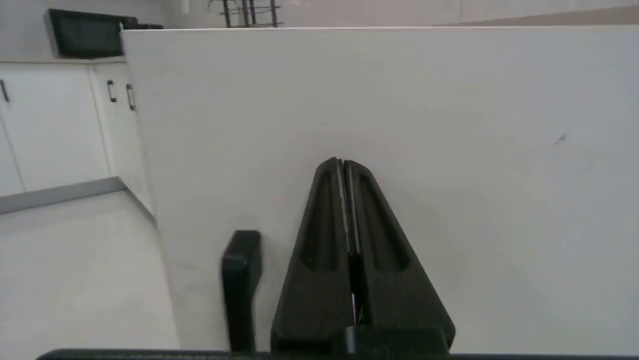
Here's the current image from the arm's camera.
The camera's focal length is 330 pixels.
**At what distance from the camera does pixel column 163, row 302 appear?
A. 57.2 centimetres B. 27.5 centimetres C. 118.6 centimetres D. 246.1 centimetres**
C. 118.6 centimetres

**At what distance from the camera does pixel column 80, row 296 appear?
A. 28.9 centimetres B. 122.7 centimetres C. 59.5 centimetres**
B. 122.7 centimetres

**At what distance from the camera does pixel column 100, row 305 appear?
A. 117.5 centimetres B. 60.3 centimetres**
A. 117.5 centimetres

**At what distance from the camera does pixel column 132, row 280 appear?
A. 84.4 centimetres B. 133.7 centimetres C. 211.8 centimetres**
B. 133.7 centimetres

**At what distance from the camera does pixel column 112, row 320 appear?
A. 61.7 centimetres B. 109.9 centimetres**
B. 109.9 centimetres

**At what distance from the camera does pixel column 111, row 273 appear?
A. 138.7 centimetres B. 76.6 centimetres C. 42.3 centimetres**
A. 138.7 centimetres

